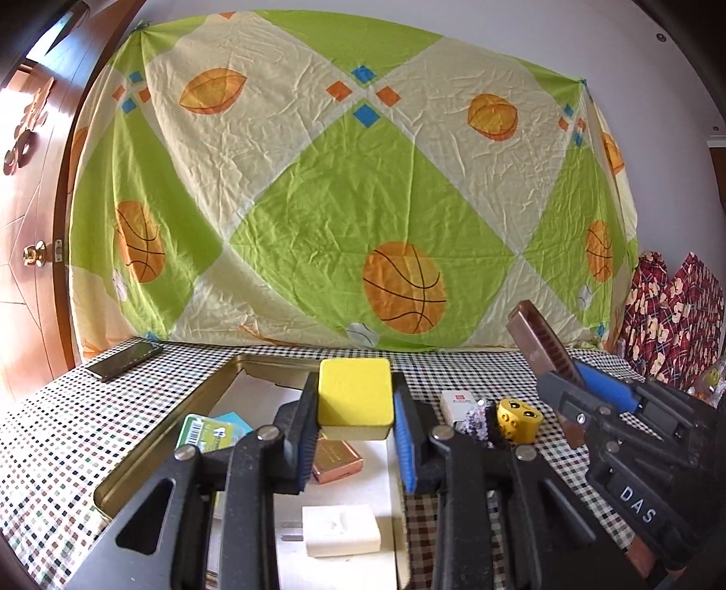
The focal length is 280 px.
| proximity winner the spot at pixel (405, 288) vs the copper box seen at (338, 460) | The copper box seen at (338, 460) |
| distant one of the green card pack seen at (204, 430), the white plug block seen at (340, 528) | The green card pack |
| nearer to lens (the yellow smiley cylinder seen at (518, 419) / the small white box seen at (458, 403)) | The yellow smiley cylinder |
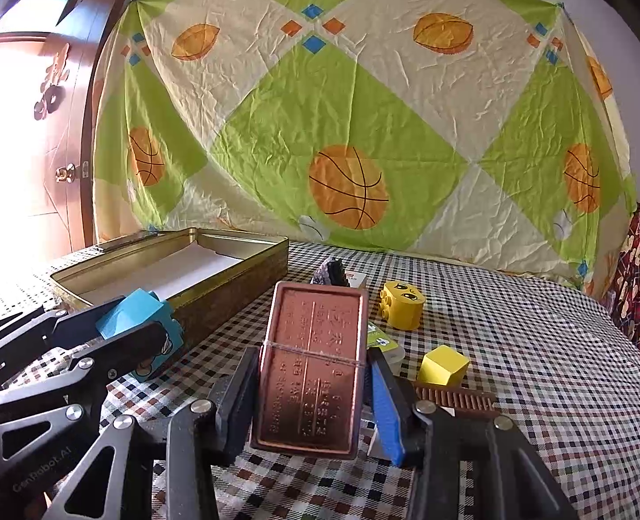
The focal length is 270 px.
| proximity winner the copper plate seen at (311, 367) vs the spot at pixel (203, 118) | The copper plate seen at (311, 367) |
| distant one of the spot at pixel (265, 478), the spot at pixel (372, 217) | The spot at pixel (372, 217) |
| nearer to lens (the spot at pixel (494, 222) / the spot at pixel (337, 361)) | The spot at pixel (337, 361) |
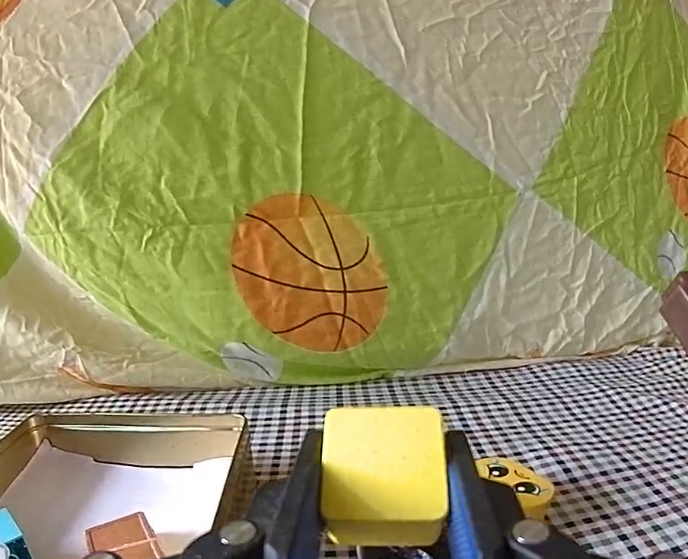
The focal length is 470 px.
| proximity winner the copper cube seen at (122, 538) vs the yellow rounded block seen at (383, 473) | The yellow rounded block |
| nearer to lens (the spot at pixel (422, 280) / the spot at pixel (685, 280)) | The spot at pixel (685, 280) |
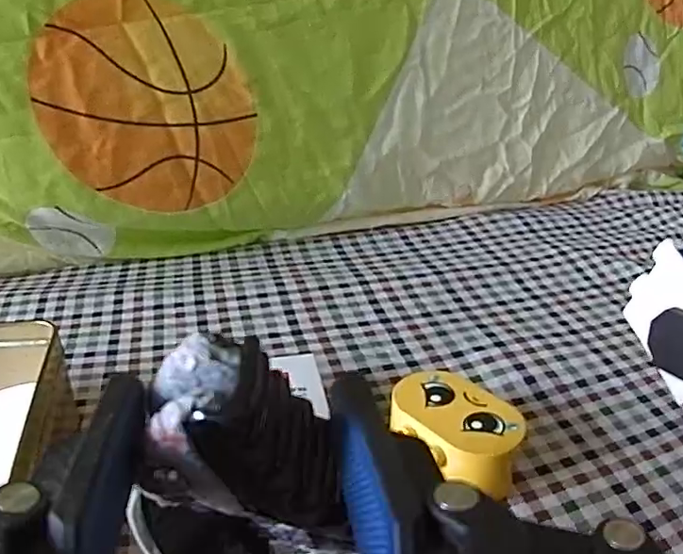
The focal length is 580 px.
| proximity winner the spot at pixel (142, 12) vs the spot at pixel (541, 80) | The spot at pixel (142, 12) |
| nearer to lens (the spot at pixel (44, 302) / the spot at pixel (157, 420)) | The spot at pixel (157, 420) |
